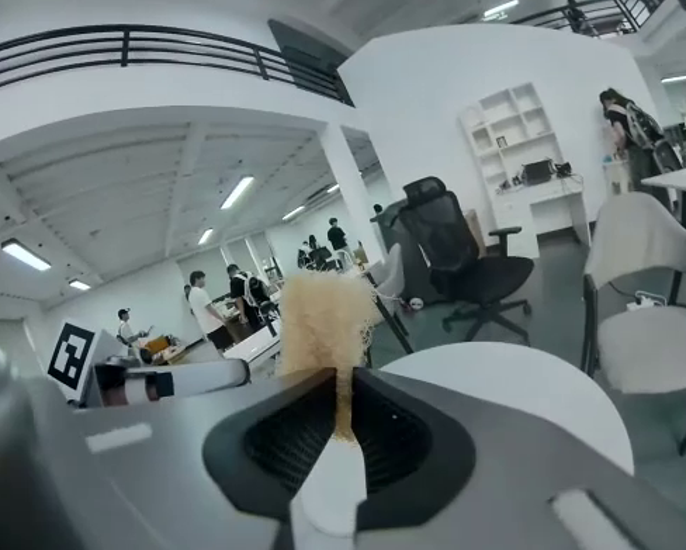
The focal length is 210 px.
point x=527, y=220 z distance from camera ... 1.61 meters
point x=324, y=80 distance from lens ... 2.41 meters
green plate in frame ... NO
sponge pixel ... x=321, y=315
